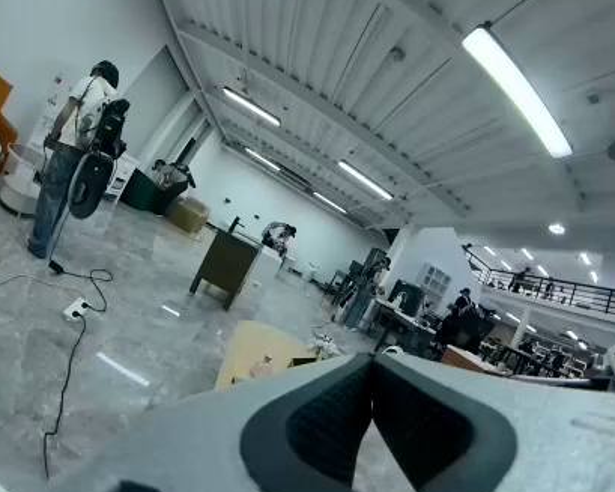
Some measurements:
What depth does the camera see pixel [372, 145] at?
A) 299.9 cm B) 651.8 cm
A) 299.9 cm
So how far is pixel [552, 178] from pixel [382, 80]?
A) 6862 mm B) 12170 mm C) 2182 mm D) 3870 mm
C) 2182 mm
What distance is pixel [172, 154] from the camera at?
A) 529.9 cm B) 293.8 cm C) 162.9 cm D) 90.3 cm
A) 529.9 cm
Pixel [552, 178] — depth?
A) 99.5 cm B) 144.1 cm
B) 144.1 cm
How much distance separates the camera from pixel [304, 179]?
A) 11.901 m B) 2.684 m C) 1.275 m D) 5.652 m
D) 5.652 m
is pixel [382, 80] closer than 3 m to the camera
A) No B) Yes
B) Yes
